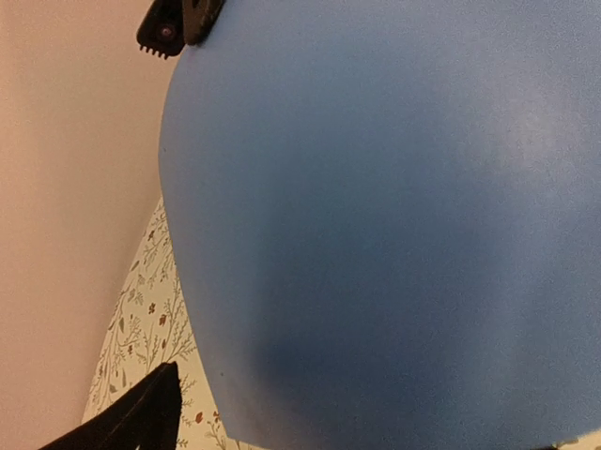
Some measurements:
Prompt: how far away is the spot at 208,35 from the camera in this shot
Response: 0.102 m or so.

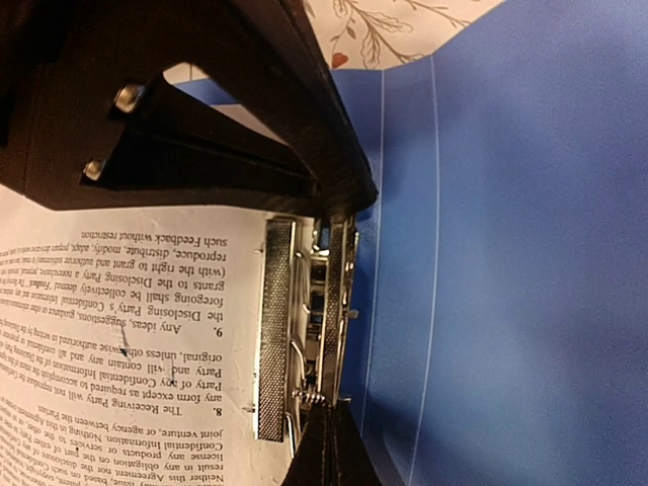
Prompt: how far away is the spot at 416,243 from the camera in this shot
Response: 0.085 m or so.

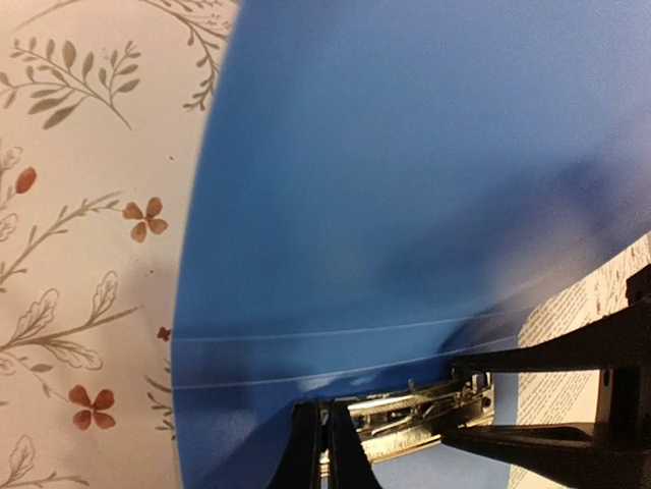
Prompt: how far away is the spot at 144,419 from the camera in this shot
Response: 0.078 m or so.

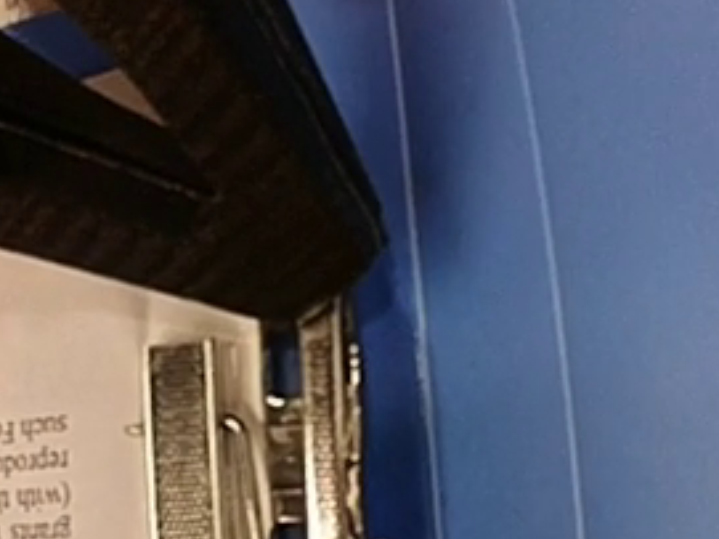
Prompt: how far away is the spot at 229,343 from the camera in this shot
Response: 0.094 m or so.

